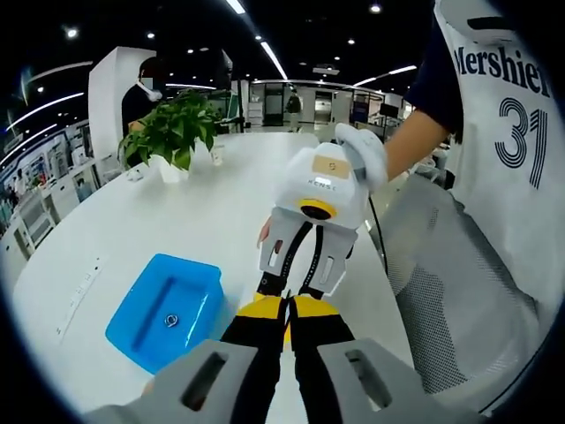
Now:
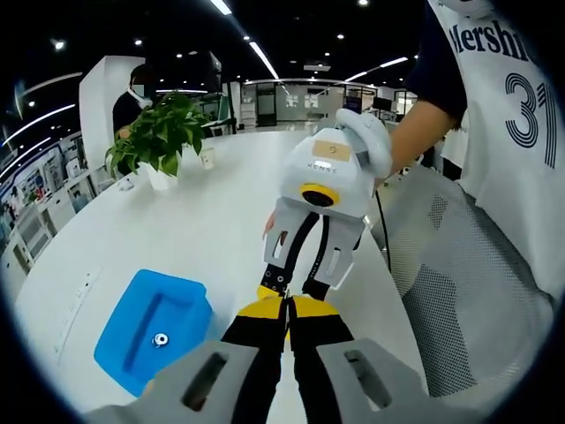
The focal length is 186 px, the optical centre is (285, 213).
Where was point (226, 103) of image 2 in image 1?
[235, 102]
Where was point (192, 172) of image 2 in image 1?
[201, 167]
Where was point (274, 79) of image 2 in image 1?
[283, 79]
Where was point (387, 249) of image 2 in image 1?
[383, 250]
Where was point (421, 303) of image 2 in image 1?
[413, 301]
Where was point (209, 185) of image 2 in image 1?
[219, 181]
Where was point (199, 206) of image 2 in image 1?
[210, 200]
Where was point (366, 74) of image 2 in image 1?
[375, 80]
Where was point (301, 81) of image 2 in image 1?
[309, 83]
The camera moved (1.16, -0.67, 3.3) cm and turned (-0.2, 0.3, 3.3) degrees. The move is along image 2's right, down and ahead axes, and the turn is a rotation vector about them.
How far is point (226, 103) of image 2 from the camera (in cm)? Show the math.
Same point in image 1: (235, 102)
Lens distortion: too large to triangulate
Depth by eye ~ 148.2 cm
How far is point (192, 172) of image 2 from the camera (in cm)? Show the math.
Same point in image 1: (201, 167)
Lens distortion: too large to triangulate
Depth by eye ~ 69.3 cm
